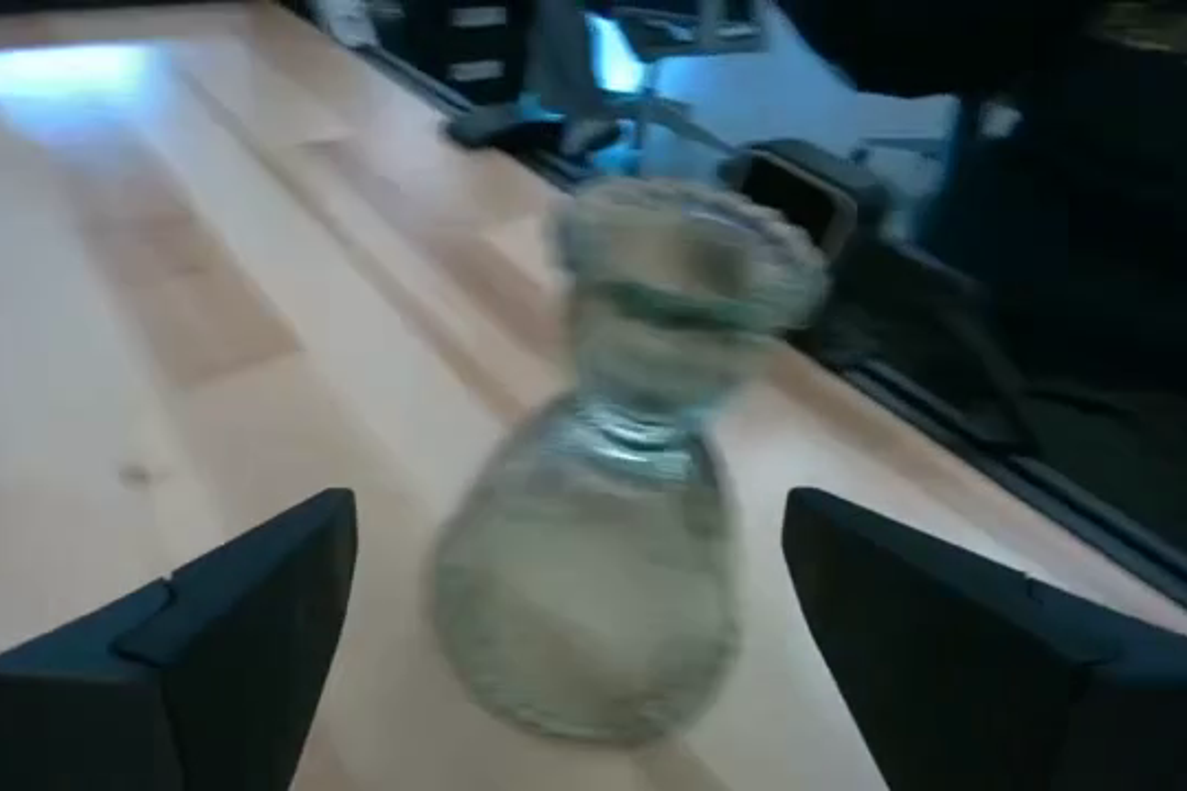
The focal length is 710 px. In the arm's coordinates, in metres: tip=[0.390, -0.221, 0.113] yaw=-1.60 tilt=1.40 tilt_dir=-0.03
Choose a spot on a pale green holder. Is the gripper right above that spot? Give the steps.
Pale green holder: pixel (620, 475)
Where the gripper would land: (565, 756)
Gap right in the picture: about 0.009 m
Gap up in the picture: about 0.019 m
Picture right, in the arm's axes = (cos(yaw), sin(yaw)) = (cos(-1.60), sin(-1.60)) = (-0.029, -1.000)
Picture up, in the arm's axes = (-sin(yaw), cos(yaw)) = (1.000, -0.029)
Move = gap right * picture right + gap up * picture up = 0.009 * (-0.029, -1.000) + 0.019 * (1.000, -0.029) = (0.019, -0.010) m
New position = tip + move = (0.390, -0.221) + (0.019, -0.010) = (0.409, -0.231) m
Length of the move = sqrt(0.019^2 + (-0.010)^2) = 0.021 m
Lined up (within 0.02 m)? 0.021 >= 0.02, so no
